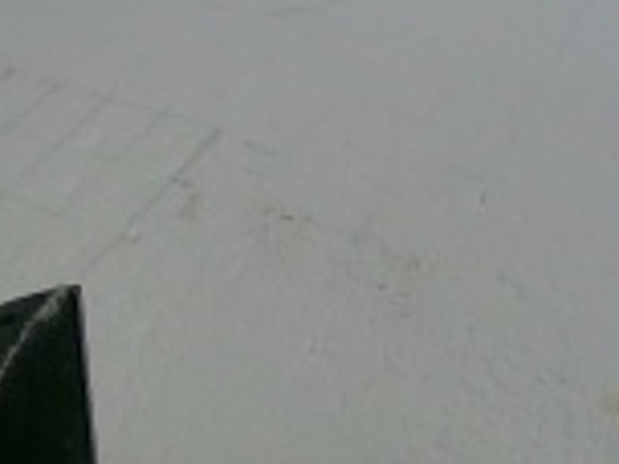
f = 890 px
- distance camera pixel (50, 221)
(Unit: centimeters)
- ~22.8 cm.
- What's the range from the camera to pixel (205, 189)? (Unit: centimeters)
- ~23.5 cm.
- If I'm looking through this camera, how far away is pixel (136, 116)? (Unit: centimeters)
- ~26.1 cm.
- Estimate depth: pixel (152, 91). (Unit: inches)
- ~10.6 in.
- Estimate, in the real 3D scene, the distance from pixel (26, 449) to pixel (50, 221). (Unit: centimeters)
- ~15.3 cm.
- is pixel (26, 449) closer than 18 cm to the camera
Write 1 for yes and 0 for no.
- 1
